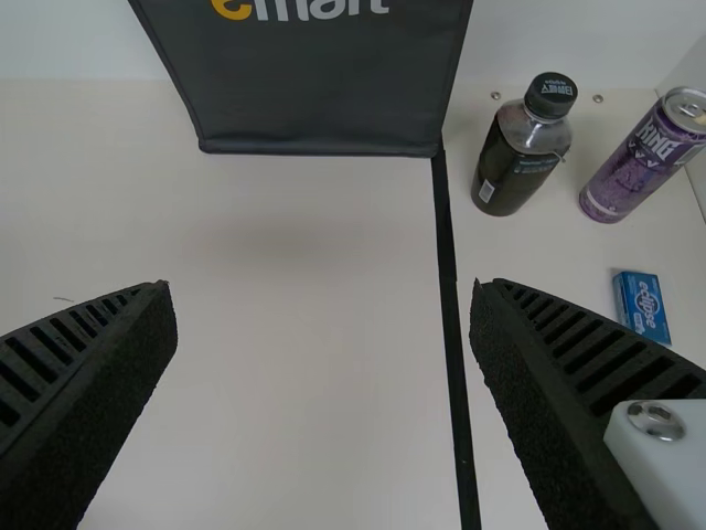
Q1. To grasp the dark bottle, what opening width is needed in centimeters? Answer in a sentence.
A1. The real width of the dark bottle is roughly 7.3 centimetres.

Q2. Longest visible extent of the dark bottle in centimeters? Answer in a sentence.
A2. The longest measurement of the dark bottle is around 16.3 centimetres.

